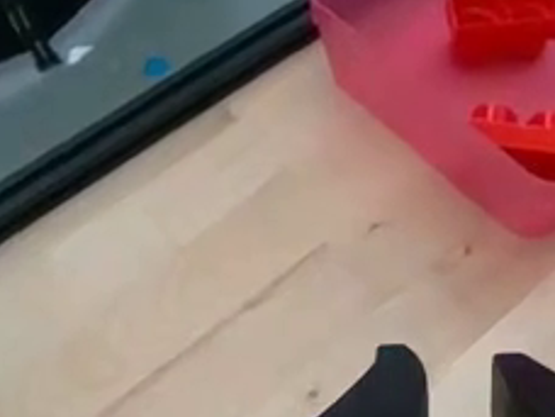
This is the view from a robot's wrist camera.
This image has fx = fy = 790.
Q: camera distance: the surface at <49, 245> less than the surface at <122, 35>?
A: Yes.
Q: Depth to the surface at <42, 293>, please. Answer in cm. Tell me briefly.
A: It's 42.3 centimetres away.
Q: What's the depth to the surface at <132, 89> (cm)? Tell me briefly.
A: The camera is 169.9 centimetres from the surface at <132, 89>.
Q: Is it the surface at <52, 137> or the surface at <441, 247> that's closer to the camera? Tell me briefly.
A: The surface at <441, 247> is the nearer one.
